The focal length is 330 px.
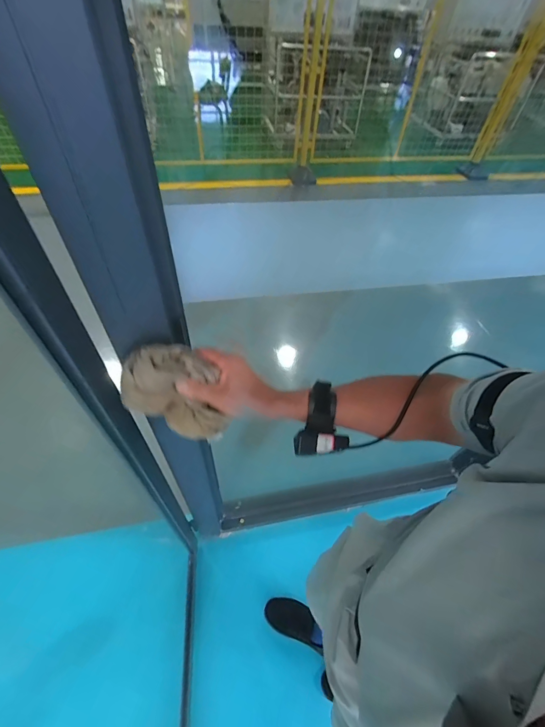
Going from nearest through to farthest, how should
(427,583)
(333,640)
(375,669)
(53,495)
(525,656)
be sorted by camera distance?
(525,656) < (427,583) < (375,669) < (333,640) < (53,495)

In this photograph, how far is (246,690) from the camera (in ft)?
3.35

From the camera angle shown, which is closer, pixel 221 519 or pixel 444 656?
pixel 444 656

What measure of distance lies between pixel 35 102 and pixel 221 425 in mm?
349

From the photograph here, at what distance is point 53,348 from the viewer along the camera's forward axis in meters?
0.34

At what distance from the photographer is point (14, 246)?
269mm

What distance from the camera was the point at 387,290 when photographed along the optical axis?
56.8 cm

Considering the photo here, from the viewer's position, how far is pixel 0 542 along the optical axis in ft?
5.77

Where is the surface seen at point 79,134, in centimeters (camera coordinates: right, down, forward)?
(-14.9, -17.7, 25.8)

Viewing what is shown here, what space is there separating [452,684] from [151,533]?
50.14 inches

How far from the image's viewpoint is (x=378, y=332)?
2.212ft

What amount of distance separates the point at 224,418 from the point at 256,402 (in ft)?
0.16

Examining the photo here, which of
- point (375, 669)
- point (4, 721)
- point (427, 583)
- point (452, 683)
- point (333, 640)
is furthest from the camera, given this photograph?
point (4, 721)

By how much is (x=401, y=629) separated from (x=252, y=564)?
108.2 cm

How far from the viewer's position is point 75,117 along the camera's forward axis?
0.25 metres

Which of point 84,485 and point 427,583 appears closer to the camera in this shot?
point 427,583

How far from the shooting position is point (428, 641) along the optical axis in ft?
0.91

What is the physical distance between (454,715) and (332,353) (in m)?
0.57

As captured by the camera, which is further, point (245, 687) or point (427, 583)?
point (245, 687)

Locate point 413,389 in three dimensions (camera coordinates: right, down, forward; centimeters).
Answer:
(17.7, 3.3, 42.1)

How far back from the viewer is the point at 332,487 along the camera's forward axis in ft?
4.64

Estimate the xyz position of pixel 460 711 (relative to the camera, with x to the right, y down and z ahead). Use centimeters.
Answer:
(12.6, 23.3, 22.4)

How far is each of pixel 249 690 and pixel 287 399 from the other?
1.12 m
